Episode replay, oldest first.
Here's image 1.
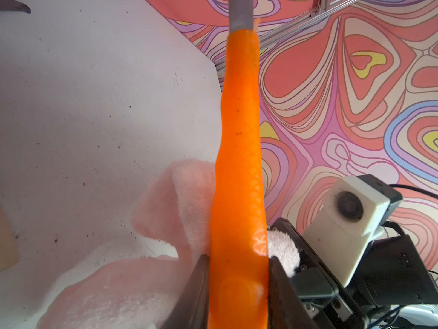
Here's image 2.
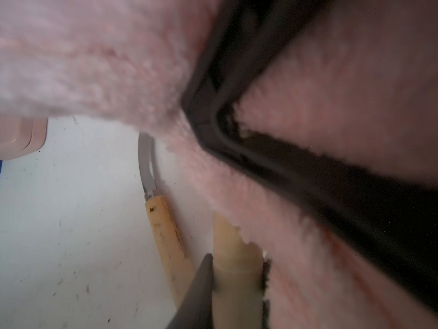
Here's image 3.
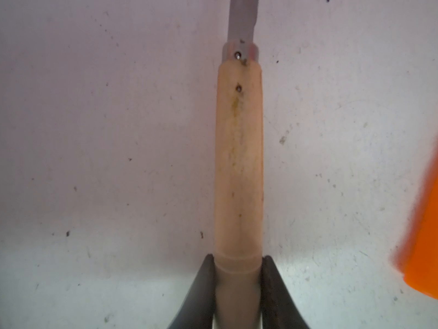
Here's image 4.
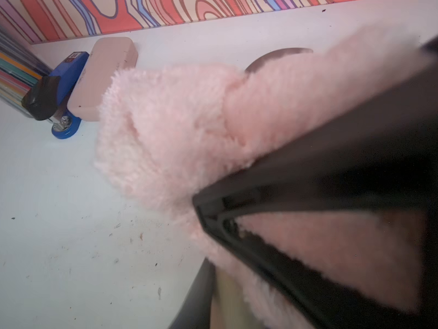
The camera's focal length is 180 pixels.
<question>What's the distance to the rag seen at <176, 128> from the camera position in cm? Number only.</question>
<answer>6.3</answer>
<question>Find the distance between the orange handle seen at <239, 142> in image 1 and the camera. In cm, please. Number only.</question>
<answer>8.8</answer>
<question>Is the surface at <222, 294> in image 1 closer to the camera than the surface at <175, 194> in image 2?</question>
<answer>yep</answer>
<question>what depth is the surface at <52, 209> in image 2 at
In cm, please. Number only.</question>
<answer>23.7</answer>
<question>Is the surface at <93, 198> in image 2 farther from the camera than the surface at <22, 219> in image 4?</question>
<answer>nope</answer>
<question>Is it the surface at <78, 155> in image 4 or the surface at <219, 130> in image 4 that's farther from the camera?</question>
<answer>surface at <78, 155> in image 4</answer>
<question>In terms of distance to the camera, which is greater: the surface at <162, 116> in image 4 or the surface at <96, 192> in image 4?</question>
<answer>surface at <96, 192> in image 4</answer>
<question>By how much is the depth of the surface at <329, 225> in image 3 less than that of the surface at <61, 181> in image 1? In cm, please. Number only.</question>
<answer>12.4</answer>
